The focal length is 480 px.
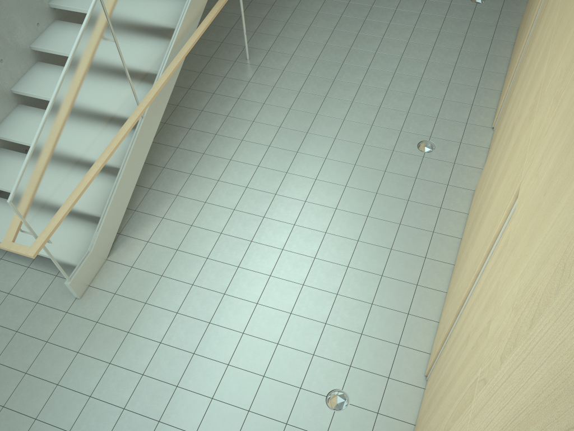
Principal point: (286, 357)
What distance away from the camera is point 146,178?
5.06m

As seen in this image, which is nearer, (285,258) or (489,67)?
(285,258)

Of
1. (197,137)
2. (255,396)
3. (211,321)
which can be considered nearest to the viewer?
(255,396)

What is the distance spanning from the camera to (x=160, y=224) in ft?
15.6

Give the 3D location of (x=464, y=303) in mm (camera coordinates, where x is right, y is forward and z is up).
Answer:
(1083, 2906, 335)

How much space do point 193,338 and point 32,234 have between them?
4.81 feet

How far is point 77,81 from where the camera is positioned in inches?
143

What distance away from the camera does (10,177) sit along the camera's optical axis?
4.70 m

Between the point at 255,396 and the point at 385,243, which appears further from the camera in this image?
the point at 385,243

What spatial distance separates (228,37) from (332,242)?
143 inches

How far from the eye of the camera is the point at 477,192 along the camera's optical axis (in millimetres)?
4336

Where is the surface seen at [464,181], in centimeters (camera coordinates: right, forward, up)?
(180, 481, 178)

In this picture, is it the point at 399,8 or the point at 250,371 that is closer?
the point at 250,371

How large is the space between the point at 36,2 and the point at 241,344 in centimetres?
415

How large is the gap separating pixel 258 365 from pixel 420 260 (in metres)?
1.80

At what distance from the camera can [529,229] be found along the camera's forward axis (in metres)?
1.56

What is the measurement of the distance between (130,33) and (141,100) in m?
0.52

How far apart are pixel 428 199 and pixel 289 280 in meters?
1.67

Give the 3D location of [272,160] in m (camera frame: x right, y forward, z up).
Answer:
(-0.16, 5.09, 2.11)

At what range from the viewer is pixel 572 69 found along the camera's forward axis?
5.53 ft

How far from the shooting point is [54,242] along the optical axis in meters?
3.90

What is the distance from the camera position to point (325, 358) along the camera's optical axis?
399cm

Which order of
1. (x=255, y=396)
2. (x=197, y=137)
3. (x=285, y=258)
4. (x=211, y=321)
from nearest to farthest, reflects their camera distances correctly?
1. (x=255, y=396)
2. (x=211, y=321)
3. (x=285, y=258)
4. (x=197, y=137)
